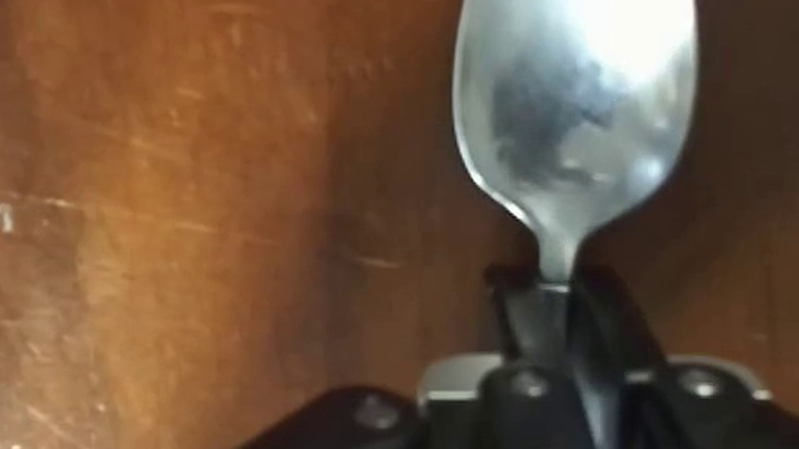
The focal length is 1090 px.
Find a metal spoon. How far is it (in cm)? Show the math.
Position in the image: (571, 88)
Opposite edges: (455, 59), (694, 81)
Size in the image = sqrt((694 - 455)**2 + (81 - 59)**2) = 240 px
Real size ~ 3.3 cm
Depth = focal length * real size / size in the image = 1090 * 3.3 / 240 = 15.0 cm
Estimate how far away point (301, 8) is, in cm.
16.2
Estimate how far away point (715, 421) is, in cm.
11.9
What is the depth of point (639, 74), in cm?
14.6
